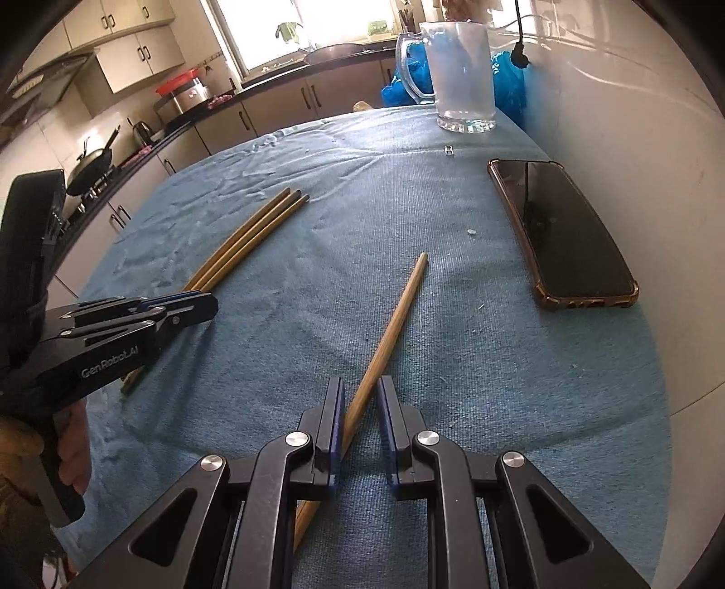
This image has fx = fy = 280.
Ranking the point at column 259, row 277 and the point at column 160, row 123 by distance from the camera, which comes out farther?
The point at column 160, row 123 is the more distant one.

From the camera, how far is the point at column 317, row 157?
That's 11.6 in.

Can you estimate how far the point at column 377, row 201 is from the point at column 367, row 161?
Roughly 3.1 in.

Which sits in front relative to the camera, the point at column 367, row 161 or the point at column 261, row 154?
Closer: the point at column 367, row 161

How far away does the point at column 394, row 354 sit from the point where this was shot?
Depth: 5.5 in.

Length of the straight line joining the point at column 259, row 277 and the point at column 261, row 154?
Straight line: 11.3 in.

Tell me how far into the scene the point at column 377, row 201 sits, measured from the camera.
It's about 8.5 in away.

